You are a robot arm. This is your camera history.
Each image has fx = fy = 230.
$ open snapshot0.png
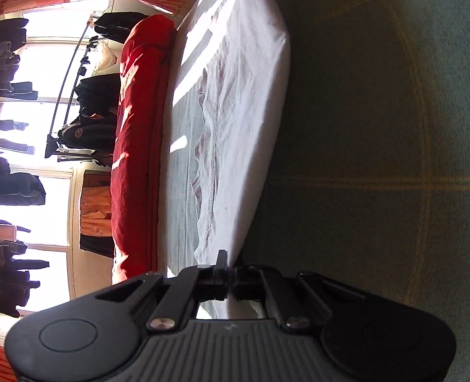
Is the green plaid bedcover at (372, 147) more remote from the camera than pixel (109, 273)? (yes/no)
No.
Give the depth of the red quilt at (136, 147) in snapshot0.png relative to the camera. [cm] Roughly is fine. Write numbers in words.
Sixty-eight centimetres.
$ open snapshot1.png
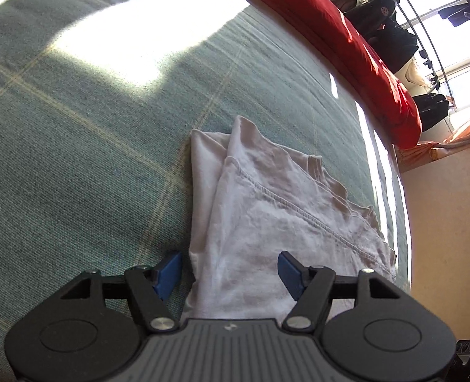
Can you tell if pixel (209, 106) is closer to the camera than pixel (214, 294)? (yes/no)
No.
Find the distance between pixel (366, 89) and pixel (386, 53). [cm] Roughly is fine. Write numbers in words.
One hundred fifty-two centimetres.
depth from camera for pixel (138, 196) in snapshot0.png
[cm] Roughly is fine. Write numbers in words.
Sixty-seven centimetres.
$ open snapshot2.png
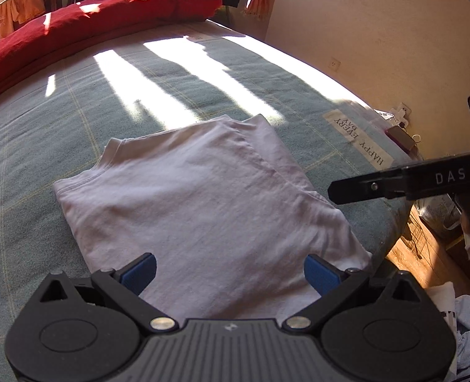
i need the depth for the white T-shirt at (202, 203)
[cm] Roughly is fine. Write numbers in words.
Twenty-two centimetres.
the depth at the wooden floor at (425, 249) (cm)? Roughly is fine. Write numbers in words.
Ninety centimetres.
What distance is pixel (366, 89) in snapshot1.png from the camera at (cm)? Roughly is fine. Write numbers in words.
Seventy-one centimetres.
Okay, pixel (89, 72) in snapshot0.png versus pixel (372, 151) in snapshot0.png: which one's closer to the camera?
Pixel (372, 151) in snapshot0.png.
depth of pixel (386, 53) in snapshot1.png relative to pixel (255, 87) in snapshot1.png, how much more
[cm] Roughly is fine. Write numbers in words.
One hundred twenty-four centimetres.
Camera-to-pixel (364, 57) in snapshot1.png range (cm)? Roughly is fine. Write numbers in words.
Sixty-two centimetres.
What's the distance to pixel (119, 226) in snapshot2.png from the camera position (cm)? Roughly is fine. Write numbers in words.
Twenty centimetres.
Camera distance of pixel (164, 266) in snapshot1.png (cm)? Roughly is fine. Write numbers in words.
Eleven centimetres.
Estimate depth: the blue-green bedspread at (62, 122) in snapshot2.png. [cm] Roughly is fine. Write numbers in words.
Twenty-nine centimetres.
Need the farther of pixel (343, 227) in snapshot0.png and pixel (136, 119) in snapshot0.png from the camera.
Pixel (136, 119) in snapshot0.png.
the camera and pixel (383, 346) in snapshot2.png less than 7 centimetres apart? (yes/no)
Yes.
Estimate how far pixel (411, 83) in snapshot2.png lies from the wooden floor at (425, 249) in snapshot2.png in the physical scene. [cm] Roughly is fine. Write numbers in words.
Ninety-four centimetres.
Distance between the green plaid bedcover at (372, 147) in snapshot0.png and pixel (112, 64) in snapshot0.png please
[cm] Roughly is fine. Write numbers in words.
Two hundred seventy-two centimetres.
